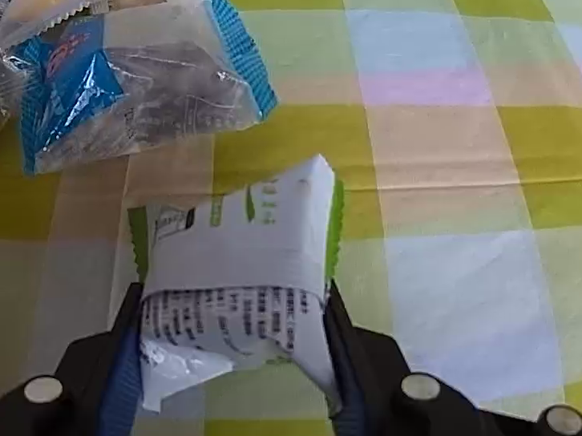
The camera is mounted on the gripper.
(1) Which direction must the blue-edged packet be moved, horizontally, to be centred in the photograph?
Solution: Right
(2) width of the blue-edged packet more than 3 in? Return a boolean.
Solution: False
